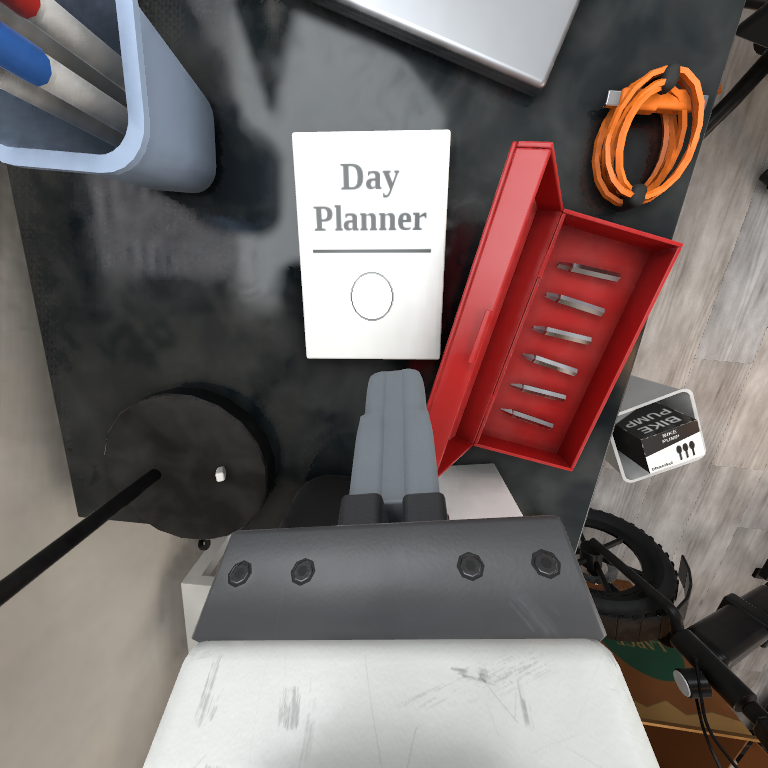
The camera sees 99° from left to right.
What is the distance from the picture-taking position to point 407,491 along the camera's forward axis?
0.084 metres

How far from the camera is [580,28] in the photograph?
22.5 cm

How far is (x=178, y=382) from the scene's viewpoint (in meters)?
0.308

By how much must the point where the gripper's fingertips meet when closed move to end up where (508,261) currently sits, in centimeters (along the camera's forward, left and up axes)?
(3.8, -5.9, 6.4)

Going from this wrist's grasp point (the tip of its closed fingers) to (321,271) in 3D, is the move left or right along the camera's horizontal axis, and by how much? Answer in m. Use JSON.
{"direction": "left", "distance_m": 0.053}

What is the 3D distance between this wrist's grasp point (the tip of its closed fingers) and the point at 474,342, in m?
0.068

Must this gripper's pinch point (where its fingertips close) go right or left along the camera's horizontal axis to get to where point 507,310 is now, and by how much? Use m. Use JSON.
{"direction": "right", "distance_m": 0.090}

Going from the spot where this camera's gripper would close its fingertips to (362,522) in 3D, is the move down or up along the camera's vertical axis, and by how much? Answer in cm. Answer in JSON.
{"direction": "down", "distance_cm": 3.1}

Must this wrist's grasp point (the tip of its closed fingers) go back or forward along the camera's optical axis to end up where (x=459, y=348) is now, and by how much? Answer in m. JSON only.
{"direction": "forward", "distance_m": 0.057}

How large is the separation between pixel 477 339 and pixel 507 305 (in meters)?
0.096

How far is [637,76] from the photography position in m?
0.231

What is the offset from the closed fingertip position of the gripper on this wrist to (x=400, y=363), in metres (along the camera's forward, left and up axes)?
(0.165, -0.010, 0.019)

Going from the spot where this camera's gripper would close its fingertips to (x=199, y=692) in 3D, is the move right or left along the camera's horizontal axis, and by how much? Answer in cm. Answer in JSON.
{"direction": "left", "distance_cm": 3.4}

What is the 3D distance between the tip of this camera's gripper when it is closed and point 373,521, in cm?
6.3

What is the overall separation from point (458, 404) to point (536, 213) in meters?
0.156

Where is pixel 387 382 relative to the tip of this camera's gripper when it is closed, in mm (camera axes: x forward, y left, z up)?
(-11, 4, 1)

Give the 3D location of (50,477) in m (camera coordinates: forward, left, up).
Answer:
(0.353, 0.358, -0.100)

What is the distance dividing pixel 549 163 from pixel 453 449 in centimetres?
18.9

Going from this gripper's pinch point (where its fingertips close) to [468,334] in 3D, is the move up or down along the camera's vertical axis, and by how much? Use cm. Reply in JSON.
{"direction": "up", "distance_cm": 2.9}

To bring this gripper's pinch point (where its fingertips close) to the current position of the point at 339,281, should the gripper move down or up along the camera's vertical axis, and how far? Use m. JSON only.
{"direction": "up", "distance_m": 0.080}
